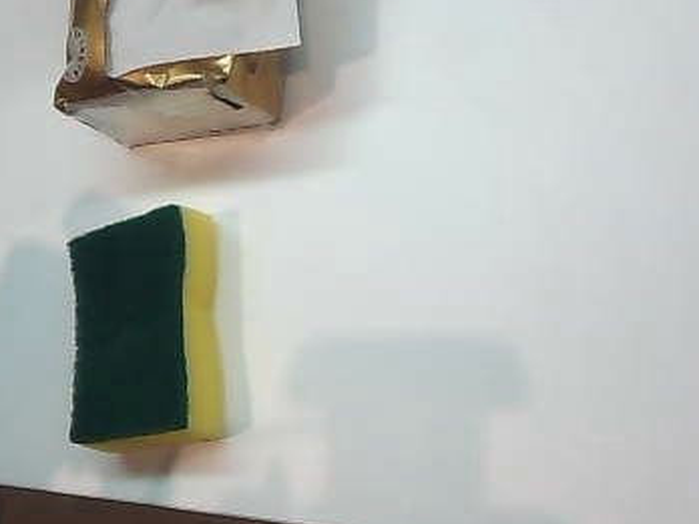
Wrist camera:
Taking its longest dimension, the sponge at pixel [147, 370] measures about 10 cm.
